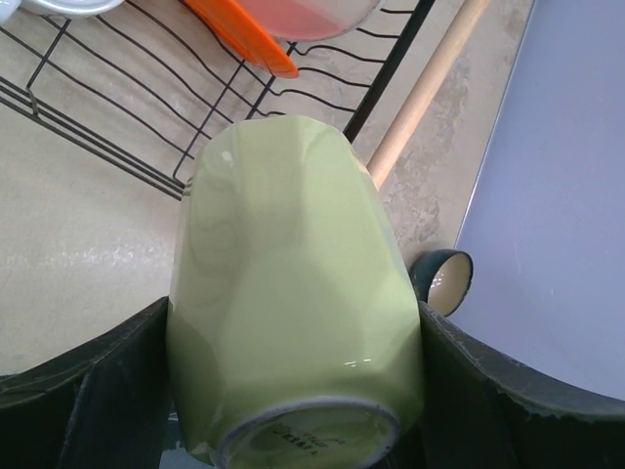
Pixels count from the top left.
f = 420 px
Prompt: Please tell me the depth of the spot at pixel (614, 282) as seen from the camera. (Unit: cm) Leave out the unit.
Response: 65.2

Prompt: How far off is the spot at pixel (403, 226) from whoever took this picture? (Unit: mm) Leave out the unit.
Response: 687

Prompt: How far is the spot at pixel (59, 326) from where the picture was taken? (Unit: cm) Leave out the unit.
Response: 41.3

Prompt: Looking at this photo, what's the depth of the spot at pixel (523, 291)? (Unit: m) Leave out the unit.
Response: 0.755

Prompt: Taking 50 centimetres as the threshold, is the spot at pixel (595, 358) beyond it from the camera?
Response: Yes

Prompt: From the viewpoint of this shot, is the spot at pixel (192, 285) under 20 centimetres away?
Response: Yes

